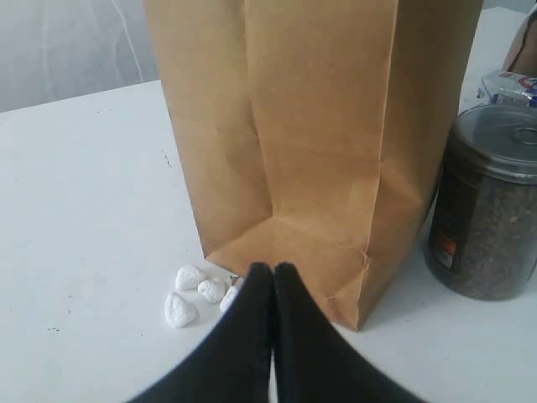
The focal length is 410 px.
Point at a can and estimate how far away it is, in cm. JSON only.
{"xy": [492, 211], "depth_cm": 25.4}
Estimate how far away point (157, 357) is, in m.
0.273
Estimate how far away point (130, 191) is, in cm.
43.3
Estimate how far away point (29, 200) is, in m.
0.433
